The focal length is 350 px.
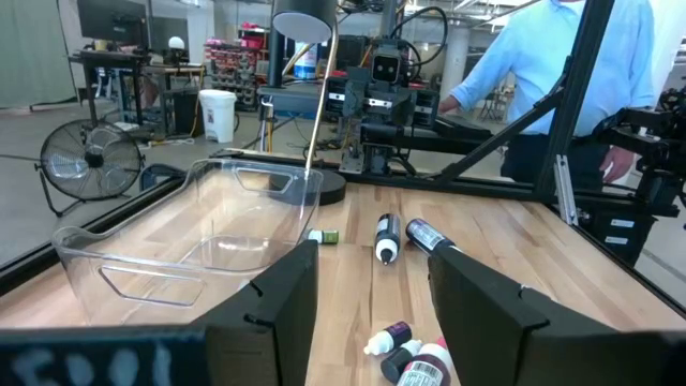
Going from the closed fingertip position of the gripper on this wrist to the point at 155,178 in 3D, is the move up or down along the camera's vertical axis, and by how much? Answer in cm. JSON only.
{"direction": "up", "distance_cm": 5.4}

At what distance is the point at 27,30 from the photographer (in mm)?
3460

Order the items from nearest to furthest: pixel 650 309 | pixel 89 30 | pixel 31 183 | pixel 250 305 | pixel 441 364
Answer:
pixel 250 305, pixel 441 364, pixel 650 309, pixel 31 183, pixel 89 30

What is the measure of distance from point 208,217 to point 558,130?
682 mm

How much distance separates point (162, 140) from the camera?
137.64 inches

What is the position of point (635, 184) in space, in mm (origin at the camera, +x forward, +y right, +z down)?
(841, 709, -28)

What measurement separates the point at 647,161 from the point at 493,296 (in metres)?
0.903

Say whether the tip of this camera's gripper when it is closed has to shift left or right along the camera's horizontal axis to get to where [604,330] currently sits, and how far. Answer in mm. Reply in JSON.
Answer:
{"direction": "right", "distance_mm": 34}

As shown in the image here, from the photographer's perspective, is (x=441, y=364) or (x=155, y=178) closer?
(x=441, y=364)

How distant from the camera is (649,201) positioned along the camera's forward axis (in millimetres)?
752

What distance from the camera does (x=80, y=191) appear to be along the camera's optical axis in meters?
2.130

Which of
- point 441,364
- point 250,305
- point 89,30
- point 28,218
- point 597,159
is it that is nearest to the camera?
point 250,305

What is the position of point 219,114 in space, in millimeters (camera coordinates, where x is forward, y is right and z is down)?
(3722, -1364, -886)

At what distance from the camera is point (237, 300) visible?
6.7 cm

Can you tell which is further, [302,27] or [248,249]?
[302,27]

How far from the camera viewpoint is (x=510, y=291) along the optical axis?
7.4 centimetres

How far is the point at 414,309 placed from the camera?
0.378 m

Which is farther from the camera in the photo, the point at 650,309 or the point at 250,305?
the point at 650,309

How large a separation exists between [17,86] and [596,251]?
4.973 m

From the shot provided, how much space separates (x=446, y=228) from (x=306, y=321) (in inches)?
20.77

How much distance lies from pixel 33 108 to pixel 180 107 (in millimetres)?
1560

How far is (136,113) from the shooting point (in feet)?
11.155

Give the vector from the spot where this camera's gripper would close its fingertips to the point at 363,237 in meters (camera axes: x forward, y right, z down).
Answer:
(0.416, 0.017, 0.043)

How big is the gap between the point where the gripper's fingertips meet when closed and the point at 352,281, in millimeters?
315

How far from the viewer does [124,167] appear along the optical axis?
2304 mm

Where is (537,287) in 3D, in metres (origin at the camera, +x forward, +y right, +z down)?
(0.438, 0.244, 0.116)

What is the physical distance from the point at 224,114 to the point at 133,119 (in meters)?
0.888
